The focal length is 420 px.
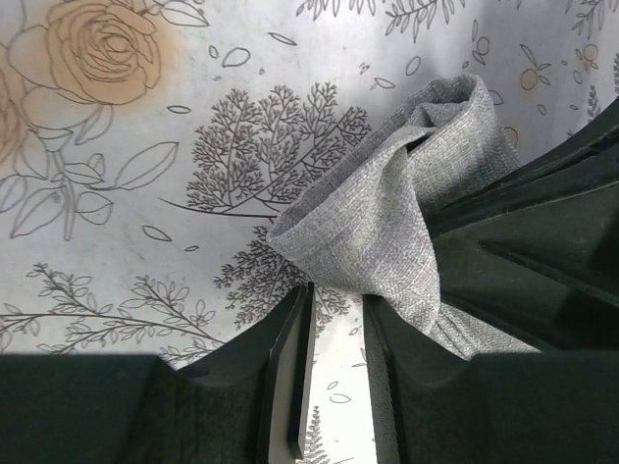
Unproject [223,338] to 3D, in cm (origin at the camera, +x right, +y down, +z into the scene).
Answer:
(-2.9, 3.7, 14.7)

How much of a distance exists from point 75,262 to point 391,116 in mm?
108

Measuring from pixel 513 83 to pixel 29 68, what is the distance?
0.156 m

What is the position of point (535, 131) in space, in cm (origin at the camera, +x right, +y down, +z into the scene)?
(9.3, -4.1, 16.7)

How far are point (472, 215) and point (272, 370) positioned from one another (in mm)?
78

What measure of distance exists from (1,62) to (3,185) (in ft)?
0.100

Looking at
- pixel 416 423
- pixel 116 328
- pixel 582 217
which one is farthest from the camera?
pixel 116 328

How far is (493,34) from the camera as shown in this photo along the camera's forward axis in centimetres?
14.8

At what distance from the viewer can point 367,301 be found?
0.409 feet

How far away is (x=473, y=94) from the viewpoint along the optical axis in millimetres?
125

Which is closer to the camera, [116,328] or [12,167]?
[12,167]

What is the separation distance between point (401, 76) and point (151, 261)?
0.101 metres

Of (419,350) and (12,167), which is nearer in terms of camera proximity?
(419,350)

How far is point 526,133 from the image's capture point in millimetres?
166

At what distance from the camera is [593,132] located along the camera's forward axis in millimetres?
120

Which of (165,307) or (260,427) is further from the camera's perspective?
(165,307)

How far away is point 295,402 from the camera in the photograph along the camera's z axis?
11.2 centimetres

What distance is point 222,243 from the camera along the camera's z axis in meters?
0.138

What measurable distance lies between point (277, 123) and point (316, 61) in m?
0.023

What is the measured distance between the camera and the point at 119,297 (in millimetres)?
132

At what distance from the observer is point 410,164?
0.123 meters

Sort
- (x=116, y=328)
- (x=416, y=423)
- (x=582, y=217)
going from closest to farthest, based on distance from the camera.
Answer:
(x=416, y=423), (x=582, y=217), (x=116, y=328)

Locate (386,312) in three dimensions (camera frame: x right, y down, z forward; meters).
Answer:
(0.021, 0.022, 0.111)
